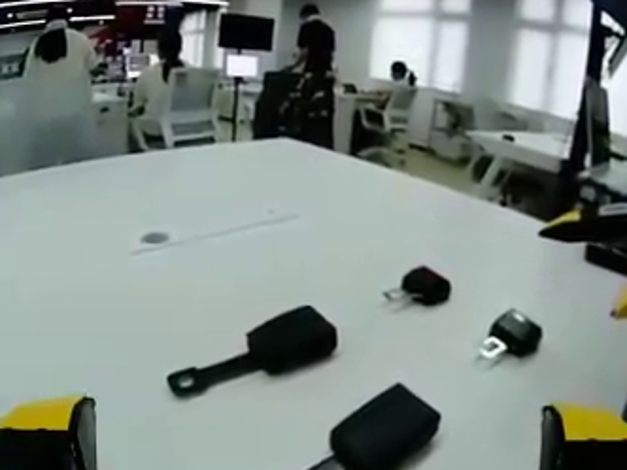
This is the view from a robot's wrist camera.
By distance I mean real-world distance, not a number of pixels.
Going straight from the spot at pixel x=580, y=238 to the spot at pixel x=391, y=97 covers 3.85 m.
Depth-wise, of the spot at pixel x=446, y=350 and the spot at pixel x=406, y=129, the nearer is the spot at pixel x=446, y=350.
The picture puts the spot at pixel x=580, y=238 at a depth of 0.32 m.
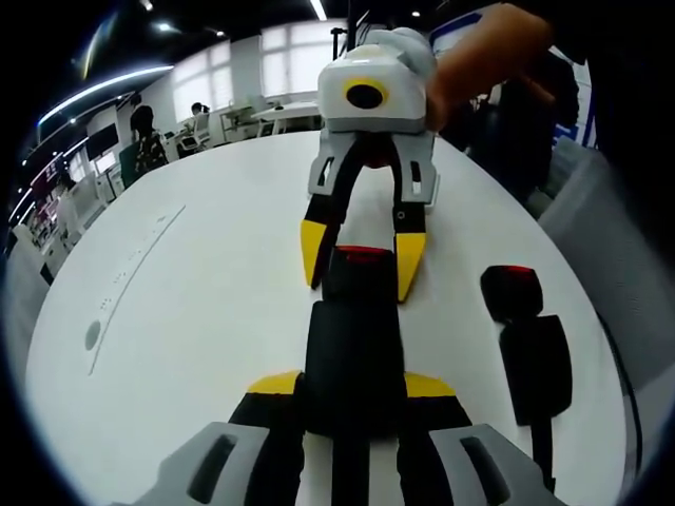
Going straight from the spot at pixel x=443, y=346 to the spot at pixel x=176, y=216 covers 0.39 m.
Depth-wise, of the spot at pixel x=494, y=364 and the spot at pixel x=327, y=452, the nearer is the spot at pixel x=327, y=452.
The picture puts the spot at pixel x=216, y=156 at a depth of 0.49 m.
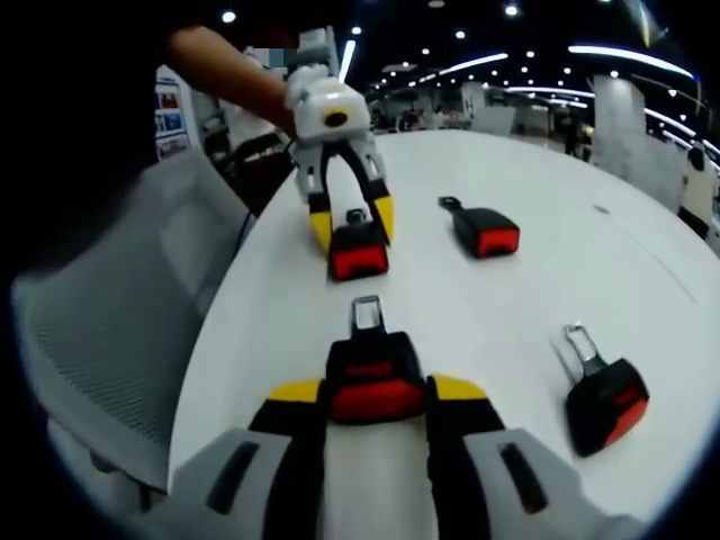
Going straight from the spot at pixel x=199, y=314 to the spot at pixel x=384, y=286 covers 0.22 m.
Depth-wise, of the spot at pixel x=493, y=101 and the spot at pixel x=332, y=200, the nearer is the spot at pixel x=332, y=200.
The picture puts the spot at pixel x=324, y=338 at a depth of 0.16 m.
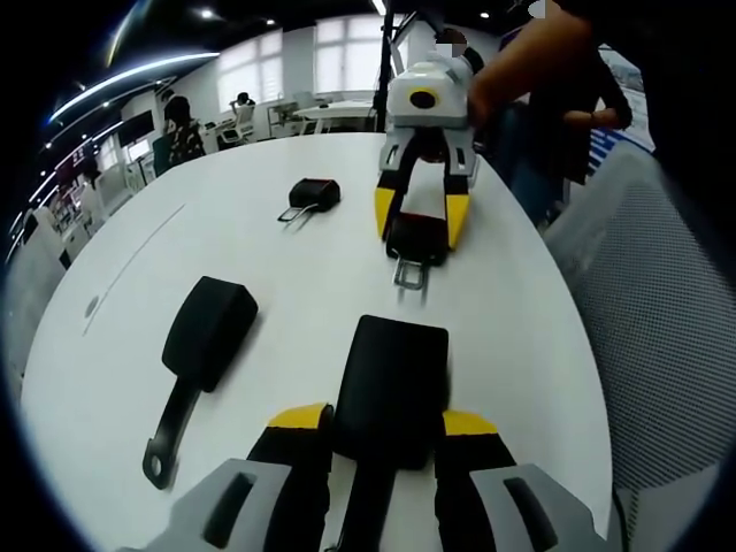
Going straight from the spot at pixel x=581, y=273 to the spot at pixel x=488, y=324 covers 0.15 m.
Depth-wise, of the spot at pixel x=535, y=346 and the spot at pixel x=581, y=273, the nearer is the spot at pixel x=535, y=346.
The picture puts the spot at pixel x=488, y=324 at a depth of 0.16 m.
